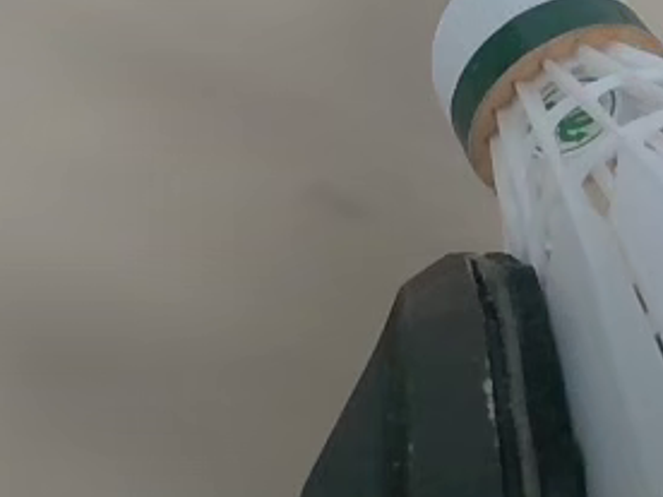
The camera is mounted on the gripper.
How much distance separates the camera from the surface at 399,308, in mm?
77
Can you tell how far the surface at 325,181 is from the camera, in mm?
121
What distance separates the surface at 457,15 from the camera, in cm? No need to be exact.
11
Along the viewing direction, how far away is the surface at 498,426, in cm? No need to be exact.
6
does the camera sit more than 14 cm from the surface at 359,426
no
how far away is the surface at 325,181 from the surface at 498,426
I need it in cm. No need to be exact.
6
